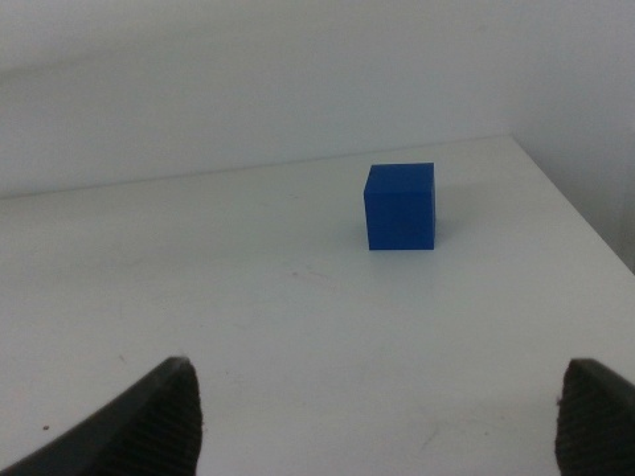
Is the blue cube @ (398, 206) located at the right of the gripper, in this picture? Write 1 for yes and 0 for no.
1
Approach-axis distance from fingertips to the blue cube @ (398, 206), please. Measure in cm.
31.3 cm
